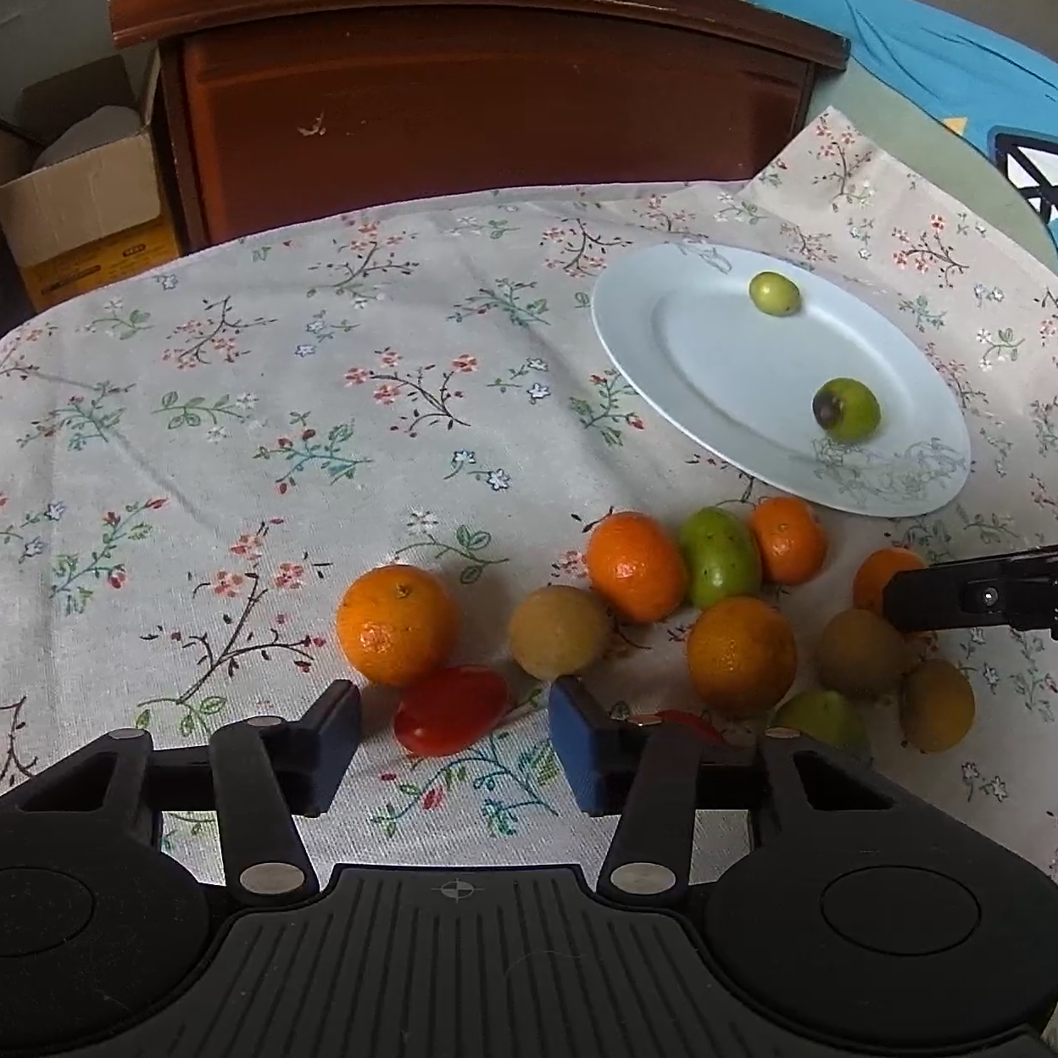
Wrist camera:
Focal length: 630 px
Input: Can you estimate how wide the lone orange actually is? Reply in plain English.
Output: About 3.2 centimetres, judging by the image.
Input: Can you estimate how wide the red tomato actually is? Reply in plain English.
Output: About 2.0 centimetres, judging by the image.
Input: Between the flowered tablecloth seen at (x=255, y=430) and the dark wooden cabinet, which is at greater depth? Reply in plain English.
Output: The dark wooden cabinet, I'd say.
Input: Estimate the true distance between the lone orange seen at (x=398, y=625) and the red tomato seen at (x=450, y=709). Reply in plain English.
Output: Roughly 2.5 centimetres in a straight line.
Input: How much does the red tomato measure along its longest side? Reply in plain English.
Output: It's about 3.2 centimetres long.
